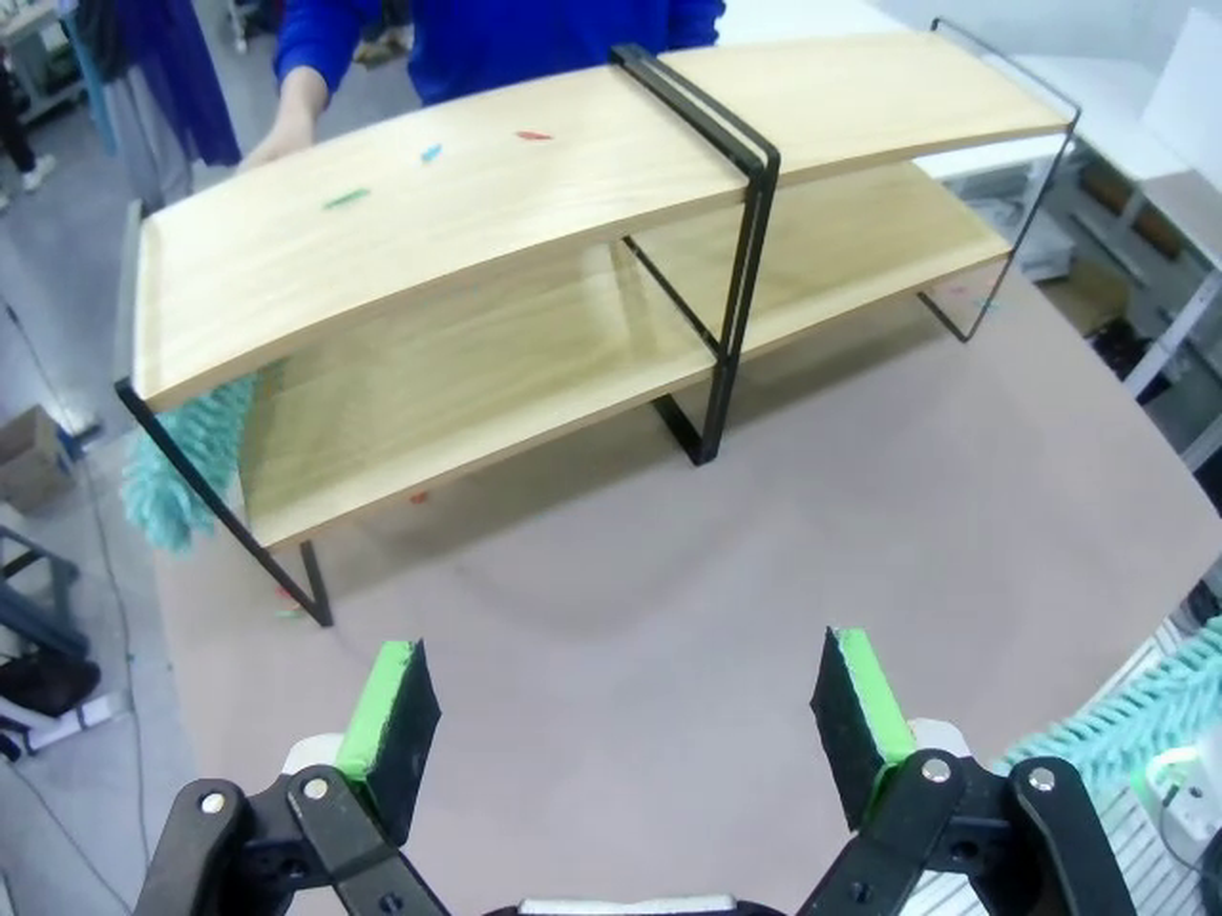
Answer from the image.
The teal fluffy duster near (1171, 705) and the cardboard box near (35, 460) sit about 88.9 in from each other.
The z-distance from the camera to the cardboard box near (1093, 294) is 76.6 in.
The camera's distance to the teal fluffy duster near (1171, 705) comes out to 13.1 in.
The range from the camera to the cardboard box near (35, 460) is 56.6 in.
